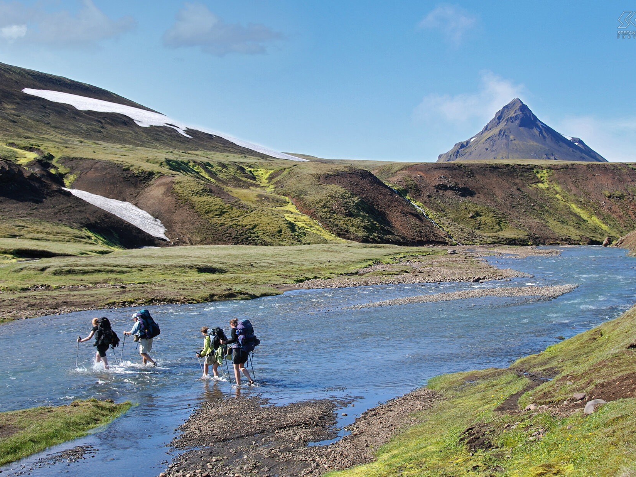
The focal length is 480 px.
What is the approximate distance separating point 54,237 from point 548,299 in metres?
67.2

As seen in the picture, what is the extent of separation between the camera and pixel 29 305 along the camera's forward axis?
39.9 m

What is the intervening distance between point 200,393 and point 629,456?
16.2m

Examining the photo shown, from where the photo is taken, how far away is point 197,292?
1865 inches

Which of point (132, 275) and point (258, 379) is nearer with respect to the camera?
point (258, 379)

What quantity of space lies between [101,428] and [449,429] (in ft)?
37.5

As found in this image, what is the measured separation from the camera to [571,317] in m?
35.0

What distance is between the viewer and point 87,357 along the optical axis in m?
26.0

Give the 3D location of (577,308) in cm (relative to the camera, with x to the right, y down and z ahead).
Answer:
(2080, 560, 3827)

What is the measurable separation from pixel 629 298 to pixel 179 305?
129 feet

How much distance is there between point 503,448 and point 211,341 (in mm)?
14640

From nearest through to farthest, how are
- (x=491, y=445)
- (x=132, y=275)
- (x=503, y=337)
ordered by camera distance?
(x=491, y=445), (x=503, y=337), (x=132, y=275)

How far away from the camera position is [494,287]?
51.7 m

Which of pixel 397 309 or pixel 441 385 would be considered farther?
pixel 397 309

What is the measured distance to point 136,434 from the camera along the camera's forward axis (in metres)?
15.9

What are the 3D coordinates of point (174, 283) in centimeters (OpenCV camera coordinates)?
(-1539, 483, 5215)

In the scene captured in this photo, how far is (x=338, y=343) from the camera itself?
2940 centimetres

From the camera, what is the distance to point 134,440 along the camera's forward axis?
1536 cm

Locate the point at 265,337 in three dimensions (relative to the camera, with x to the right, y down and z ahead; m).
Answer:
(-3.42, 6.43, 31.29)

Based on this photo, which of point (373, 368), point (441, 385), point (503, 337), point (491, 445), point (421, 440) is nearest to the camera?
point (491, 445)

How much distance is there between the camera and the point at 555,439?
1023cm

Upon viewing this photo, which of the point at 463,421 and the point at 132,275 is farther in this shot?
the point at 132,275

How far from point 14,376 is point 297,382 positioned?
12797 millimetres
